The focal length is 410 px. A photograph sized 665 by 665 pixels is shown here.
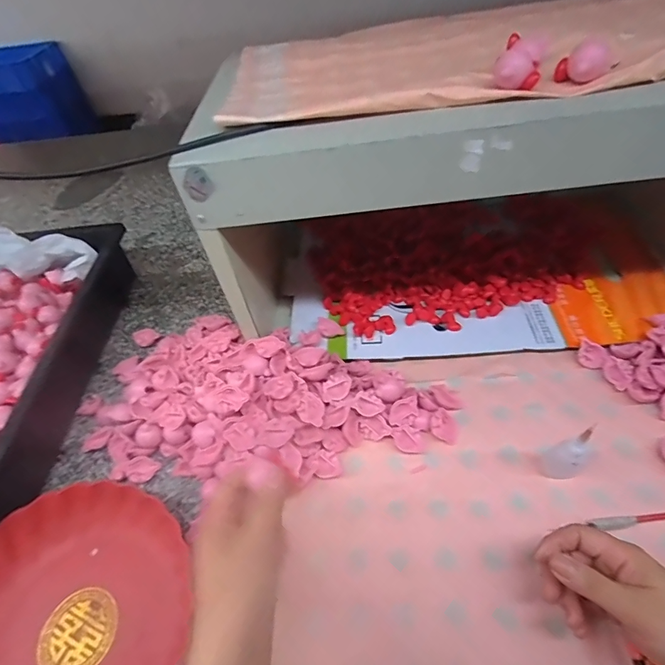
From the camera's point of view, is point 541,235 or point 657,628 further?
point 541,235

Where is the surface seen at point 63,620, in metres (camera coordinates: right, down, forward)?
(-0.252, 0.269, 0.380)

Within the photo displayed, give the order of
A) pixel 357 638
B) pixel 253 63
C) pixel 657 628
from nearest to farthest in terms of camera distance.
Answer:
pixel 657 628, pixel 357 638, pixel 253 63

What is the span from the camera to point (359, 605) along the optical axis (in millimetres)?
360

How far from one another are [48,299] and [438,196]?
0.571 m

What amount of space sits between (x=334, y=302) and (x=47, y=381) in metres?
0.366

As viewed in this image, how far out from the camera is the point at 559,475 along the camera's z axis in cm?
40.0

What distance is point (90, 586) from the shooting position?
1.303 ft

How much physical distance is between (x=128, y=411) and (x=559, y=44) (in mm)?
571

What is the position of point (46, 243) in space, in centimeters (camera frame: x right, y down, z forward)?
(-42.2, -13.2, 60.2)

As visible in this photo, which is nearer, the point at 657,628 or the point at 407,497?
the point at 657,628

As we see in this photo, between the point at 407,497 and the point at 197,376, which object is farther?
the point at 197,376

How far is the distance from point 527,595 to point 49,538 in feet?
1.502

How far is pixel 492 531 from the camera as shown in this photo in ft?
1.252

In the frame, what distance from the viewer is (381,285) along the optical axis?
0.567 metres

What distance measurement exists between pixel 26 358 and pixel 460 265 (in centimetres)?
57.9

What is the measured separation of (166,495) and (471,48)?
0.559 meters

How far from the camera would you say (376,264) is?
0.584m

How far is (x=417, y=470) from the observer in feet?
1.390

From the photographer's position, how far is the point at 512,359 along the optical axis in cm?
48.8

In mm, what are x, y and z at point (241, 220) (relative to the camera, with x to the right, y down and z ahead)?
(-82, -101, 366)

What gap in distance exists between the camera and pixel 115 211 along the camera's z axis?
82.9 centimetres

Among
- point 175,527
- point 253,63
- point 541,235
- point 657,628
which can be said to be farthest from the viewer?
point 541,235
